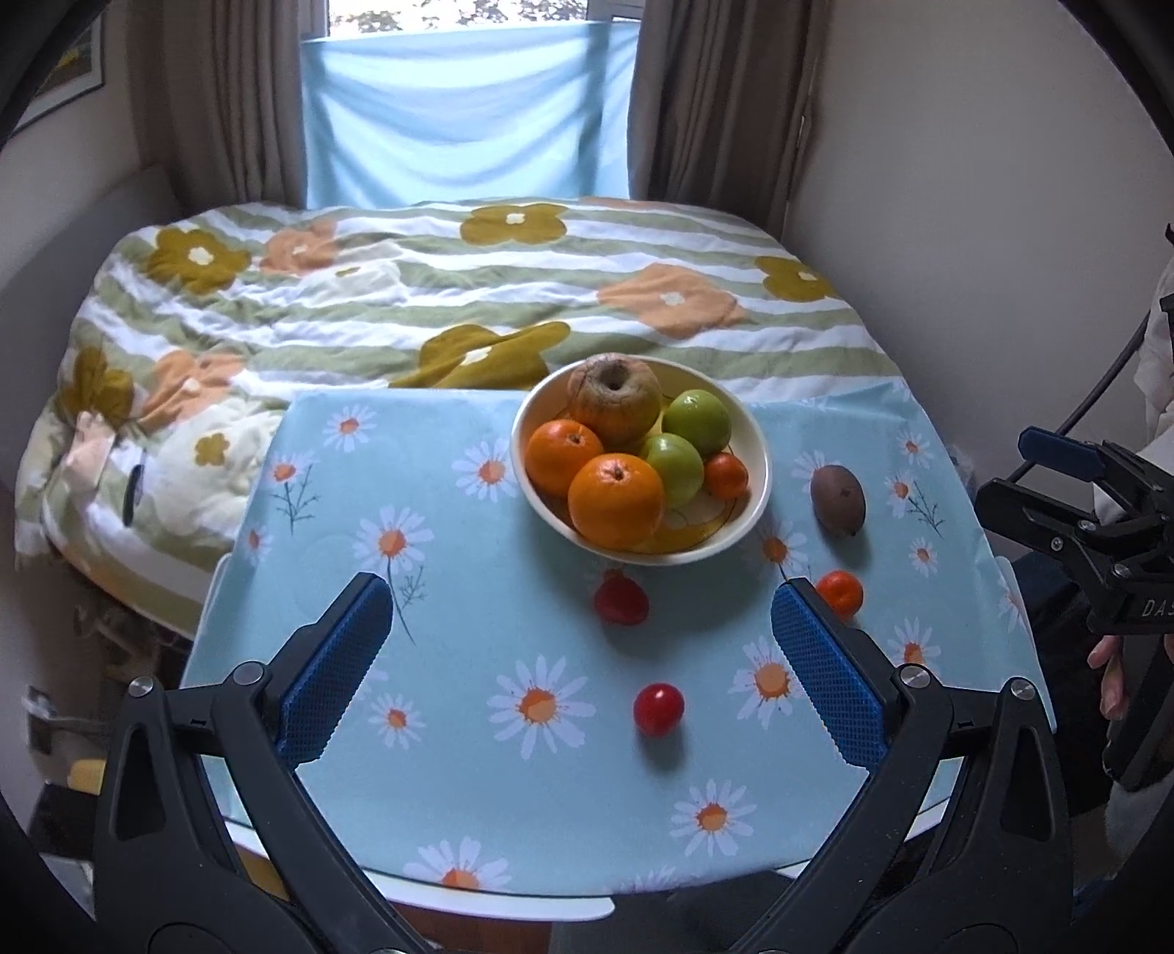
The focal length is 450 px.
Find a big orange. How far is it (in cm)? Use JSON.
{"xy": [617, 494], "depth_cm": 25.9}
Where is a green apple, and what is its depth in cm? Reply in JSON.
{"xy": [674, 459], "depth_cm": 30.1}
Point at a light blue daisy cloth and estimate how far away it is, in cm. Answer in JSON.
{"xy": [486, 756], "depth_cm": 21.7}
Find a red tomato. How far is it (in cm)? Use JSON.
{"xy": [658, 710], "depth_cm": 22.1}
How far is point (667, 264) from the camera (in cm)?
93.6
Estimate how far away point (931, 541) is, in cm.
32.8
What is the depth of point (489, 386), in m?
0.65
